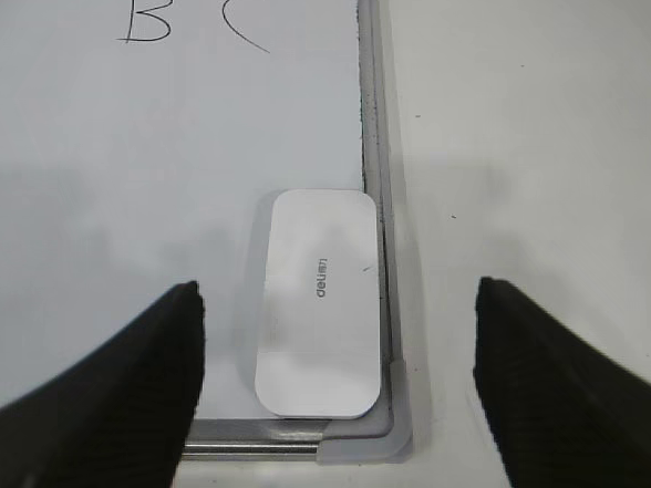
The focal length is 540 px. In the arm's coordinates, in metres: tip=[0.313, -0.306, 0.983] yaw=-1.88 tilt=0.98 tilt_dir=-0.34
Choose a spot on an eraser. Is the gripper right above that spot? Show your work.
Eraser: pixel (319, 302)
Spot straight below the gripper: (318, 438)
Offset right in the picture ≈ -0.001 m
Offset up in the picture ≈ 0.063 m
Picture right, in the arm's axes = (cos(yaw), sin(yaw)) = (cos(-1.88), sin(-1.88)) = (-0.304, -0.953)
Picture up, in the arm's axes = (-sin(yaw), cos(yaw)) = (0.953, -0.304)
Move = offset right · picture right + offset up · picture up = -0.001 · (-0.304, -0.953) + 0.063 · (0.953, -0.304) = (0.060, -0.018) m
Goal = tip + move = (0.313, -0.306) + (0.060, -0.018) = (0.373, -0.324) m
Length of the move = √(0.060² + (-0.018)²) = 0.063 m
Lined up (within 0.02 m)? 0.063 ≥ 0.02, so no
